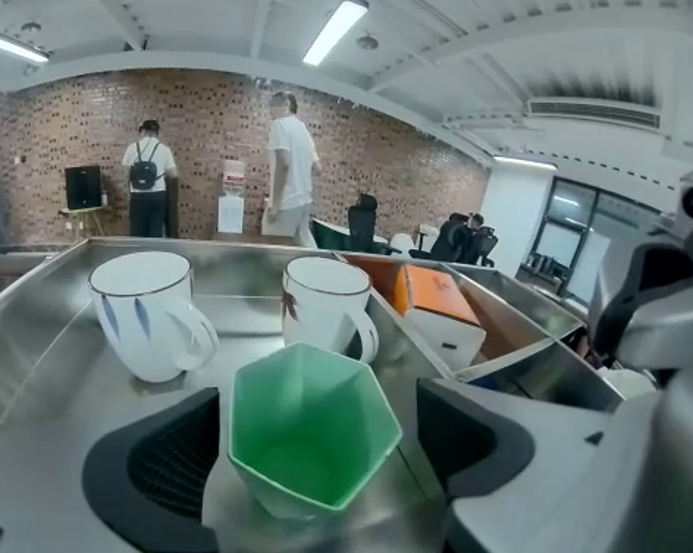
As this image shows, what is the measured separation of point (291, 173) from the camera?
153.4 centimetres

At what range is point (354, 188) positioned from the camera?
3.404 metres

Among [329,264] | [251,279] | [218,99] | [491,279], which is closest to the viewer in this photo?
[329,264]

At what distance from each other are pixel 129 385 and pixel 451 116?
467.9 cm

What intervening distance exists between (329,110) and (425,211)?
2540mm

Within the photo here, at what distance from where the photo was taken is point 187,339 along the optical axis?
0.439 feet

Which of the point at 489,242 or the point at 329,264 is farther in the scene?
the point at 489,242

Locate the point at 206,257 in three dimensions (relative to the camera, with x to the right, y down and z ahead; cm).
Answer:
(-18.1, -2.6, 25.4)

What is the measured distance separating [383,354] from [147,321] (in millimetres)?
179

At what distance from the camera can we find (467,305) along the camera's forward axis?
24.6cm

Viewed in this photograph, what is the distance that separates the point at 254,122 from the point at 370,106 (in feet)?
5.630

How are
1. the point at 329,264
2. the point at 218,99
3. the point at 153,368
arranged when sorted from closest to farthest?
1. the point at 153,368
2. the point at 329,264
3. the point at 218,99

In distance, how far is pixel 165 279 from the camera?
0.123 m

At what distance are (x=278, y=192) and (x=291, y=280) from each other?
1582mm

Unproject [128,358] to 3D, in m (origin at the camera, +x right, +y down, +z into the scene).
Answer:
(-0.157, 0.061, 0.111)

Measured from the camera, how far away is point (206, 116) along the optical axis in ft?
6.825

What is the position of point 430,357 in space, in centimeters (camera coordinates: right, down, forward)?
(5.9, 5.5, 14.5)

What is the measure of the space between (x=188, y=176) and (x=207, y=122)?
2.418 feet

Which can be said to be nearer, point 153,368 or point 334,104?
point 153,368

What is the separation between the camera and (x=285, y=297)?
0.603 feet

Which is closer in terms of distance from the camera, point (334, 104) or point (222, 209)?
point (222, 209)

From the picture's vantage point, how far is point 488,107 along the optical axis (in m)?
2.604

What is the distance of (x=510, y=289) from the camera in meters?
0.459
